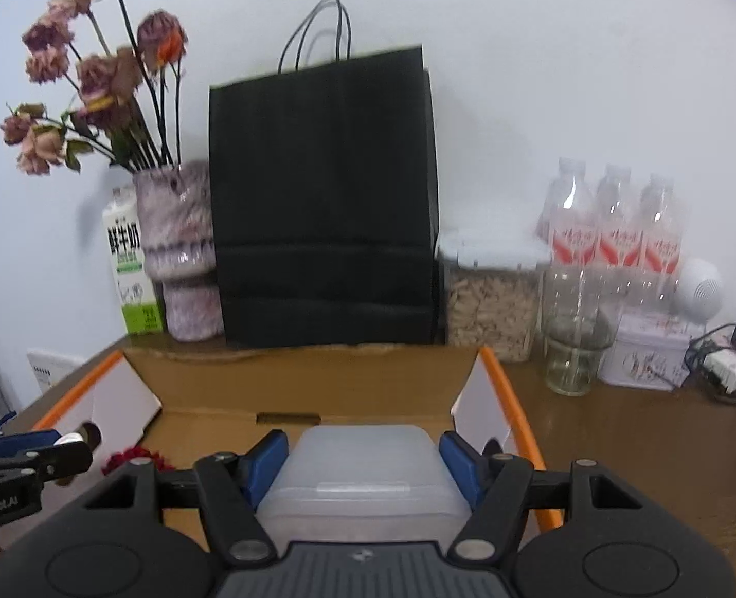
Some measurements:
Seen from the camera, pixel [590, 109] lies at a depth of 36.6 centimetres.
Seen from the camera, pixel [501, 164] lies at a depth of 42.4 centimetres.
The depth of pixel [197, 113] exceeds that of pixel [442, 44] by 9.7 centimetres.
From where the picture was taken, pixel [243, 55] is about 44.3 centimetres away.
